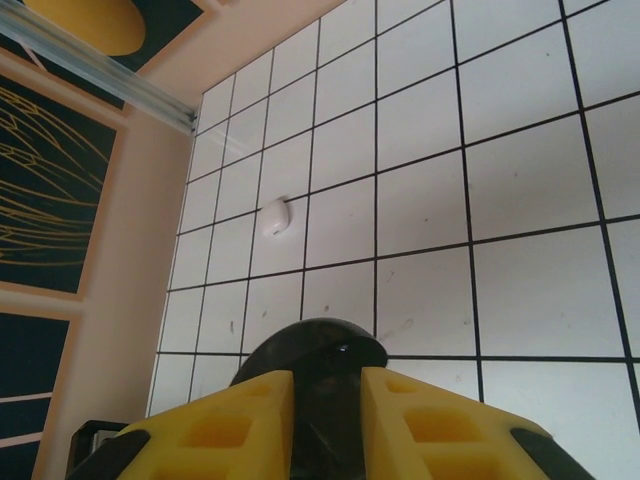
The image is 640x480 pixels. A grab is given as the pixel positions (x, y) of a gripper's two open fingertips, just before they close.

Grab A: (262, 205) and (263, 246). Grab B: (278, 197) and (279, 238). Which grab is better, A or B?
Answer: B

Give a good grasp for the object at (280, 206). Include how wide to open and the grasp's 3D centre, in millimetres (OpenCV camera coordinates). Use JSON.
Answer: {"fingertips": [[259, 228], [297, 211]], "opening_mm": 70, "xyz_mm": [-56, -32, 527]}

